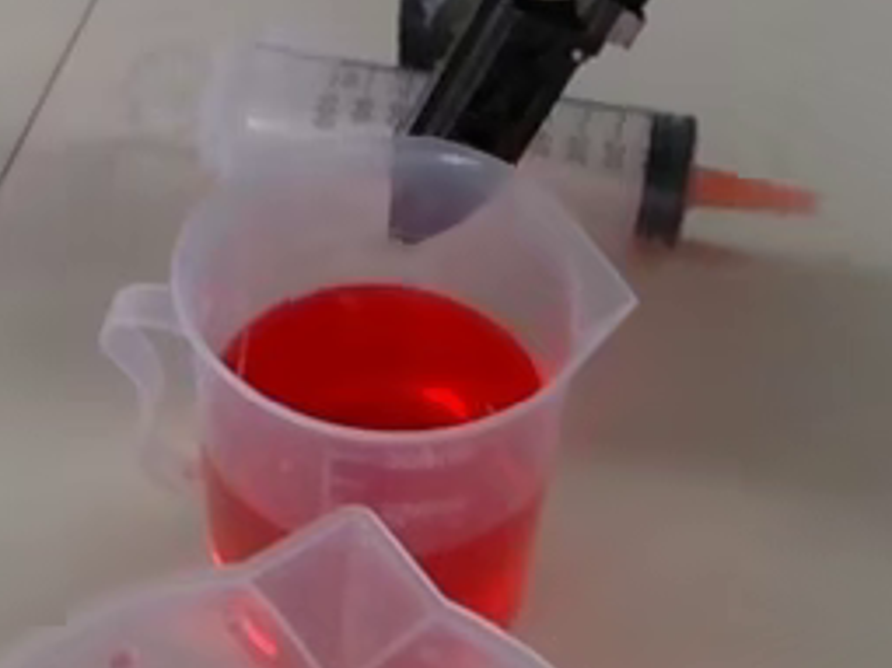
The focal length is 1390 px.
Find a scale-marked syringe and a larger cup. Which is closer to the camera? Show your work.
Scale-marked syringe: pixel (271, 96), depth ≈ 40.6 cm
Larger cup: pixel (295, 225), depth ≈ 27.7 cm
Depths: 27.7 < 40.6
Closer: larger cup
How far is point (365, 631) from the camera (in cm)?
18.2
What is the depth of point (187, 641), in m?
0.183
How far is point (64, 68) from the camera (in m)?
0.434
